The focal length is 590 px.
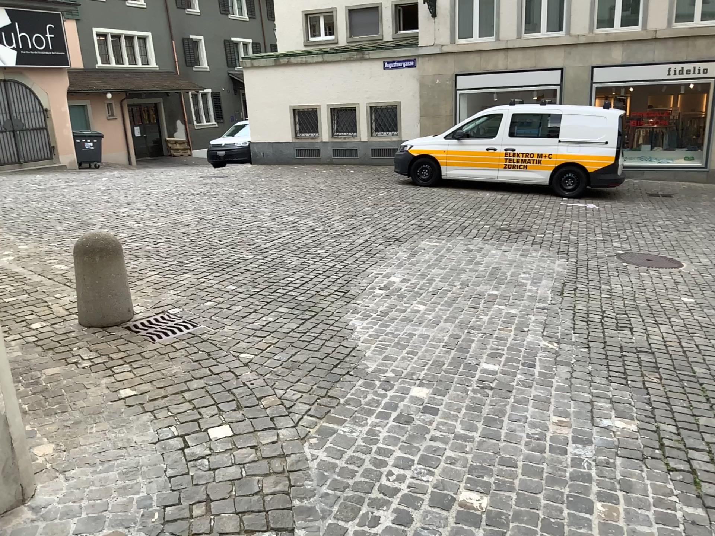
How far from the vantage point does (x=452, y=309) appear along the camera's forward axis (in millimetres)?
4961

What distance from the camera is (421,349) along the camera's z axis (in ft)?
13.4

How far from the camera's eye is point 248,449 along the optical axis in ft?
9.20

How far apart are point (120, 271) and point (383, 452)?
2649 mm

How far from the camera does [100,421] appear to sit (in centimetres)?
305

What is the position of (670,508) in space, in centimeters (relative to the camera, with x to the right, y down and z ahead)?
(133, 100, 248)

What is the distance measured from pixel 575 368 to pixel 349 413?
1.65m

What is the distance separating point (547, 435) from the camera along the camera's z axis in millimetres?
3021

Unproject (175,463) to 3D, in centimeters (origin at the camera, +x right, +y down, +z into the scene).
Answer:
(-79, 88, 268)

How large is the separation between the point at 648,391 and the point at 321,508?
228 centimetres

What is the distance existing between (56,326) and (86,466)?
2.04 m

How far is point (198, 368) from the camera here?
12.1 feet

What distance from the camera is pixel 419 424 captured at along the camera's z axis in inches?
122

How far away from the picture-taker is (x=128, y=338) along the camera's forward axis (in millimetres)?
4164

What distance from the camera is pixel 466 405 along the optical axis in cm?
333

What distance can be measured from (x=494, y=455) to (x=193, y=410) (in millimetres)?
1568

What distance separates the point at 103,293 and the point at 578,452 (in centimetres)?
339

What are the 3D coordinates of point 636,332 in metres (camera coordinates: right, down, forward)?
(2.23, 0.50, 4.64)

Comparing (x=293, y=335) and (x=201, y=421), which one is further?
(x=293, y=335)
